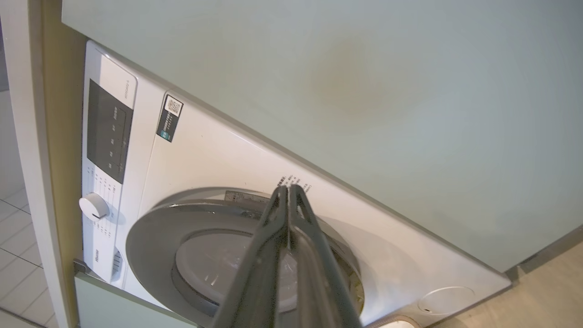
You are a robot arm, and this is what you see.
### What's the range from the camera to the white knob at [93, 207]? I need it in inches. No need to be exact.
16 in.

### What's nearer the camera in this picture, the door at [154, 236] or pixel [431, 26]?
Pixel [431, 26].

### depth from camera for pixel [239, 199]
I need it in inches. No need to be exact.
14 in.

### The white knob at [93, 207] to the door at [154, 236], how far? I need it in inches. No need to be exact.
5 in.

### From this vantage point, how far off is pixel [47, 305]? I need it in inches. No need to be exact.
26 in.

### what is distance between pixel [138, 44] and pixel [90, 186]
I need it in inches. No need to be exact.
12 in.

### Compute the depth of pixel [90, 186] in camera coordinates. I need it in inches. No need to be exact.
16 in.

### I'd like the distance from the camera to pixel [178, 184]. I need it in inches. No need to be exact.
14 in.

